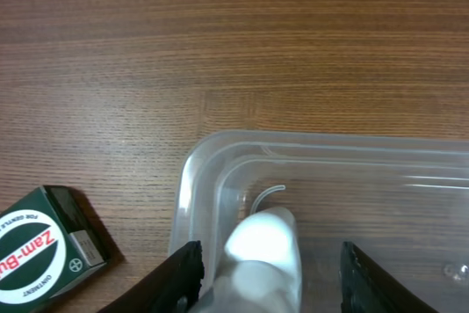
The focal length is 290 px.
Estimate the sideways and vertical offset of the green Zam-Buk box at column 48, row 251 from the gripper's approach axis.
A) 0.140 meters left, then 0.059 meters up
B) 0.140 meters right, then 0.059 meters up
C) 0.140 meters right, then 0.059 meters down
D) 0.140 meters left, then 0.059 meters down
D)
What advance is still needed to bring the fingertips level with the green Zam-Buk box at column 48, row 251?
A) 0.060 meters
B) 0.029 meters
A)
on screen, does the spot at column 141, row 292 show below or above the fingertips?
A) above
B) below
B)
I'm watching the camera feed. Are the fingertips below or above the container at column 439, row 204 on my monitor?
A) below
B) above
A)
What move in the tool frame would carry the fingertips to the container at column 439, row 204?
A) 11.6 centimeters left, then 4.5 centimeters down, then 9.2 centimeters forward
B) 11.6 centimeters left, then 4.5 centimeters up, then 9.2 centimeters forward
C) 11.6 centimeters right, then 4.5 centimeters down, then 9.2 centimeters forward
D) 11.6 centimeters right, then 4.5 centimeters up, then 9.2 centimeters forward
C)
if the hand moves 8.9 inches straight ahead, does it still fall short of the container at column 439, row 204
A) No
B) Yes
A)
